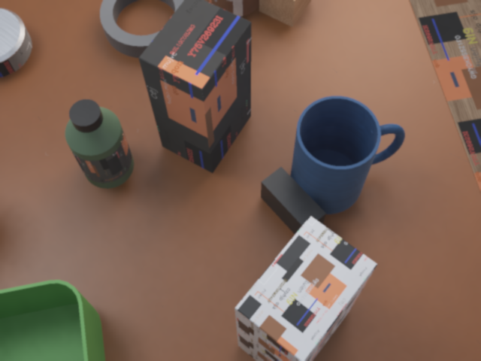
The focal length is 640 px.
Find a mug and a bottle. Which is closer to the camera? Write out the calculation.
Mug: pixel (338, 144), depth: about 69.7 cm
Bottle: pixel (98, 144), depth: about 62.5 cm
Comparison: 62.5 < 69.7
Closer: bottle
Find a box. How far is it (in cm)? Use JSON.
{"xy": [200, 81], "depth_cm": 55.6}
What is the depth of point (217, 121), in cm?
63.4
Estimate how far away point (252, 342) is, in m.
0.552
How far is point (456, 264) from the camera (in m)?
0.660
